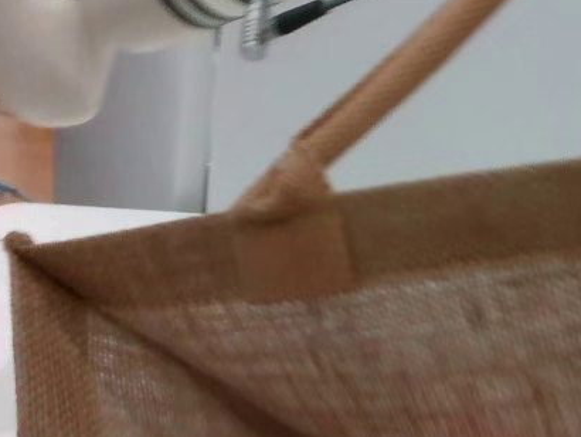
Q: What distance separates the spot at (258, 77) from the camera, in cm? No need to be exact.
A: 82 cm
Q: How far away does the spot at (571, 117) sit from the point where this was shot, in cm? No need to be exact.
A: 85 cm
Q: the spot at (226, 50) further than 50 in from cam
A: no
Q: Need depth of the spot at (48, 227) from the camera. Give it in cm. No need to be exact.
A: 76 cm
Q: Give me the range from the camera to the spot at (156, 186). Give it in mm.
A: 891 mm
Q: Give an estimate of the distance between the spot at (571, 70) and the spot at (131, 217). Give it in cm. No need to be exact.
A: 45 cm
